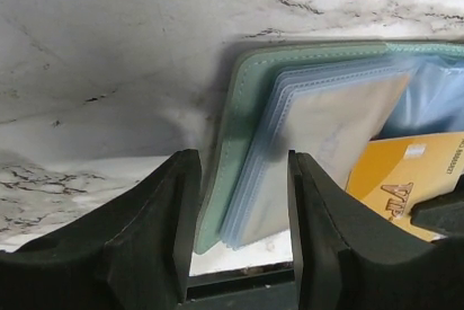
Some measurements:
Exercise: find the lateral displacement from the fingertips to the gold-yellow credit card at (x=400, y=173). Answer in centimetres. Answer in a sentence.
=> Centering the tool tip on the gold-yellow credit card at (x=400, y=173) calls for a sideways translation of 6.9 cm right.
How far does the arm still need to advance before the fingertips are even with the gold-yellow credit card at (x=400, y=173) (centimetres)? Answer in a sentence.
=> The forward offset of the gold-yellow credit card at (x=400, y=173) from the gripper's fingertips along the gripper's axis is 2.4 cm.
